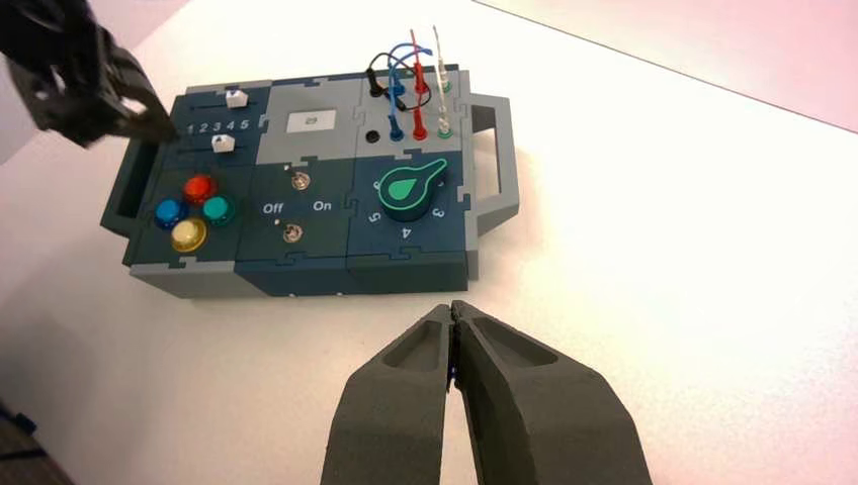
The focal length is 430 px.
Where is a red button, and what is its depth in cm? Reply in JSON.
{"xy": [200, 187], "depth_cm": 39.8}
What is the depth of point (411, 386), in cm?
8.0
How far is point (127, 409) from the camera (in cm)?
41.8
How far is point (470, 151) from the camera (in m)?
0.389
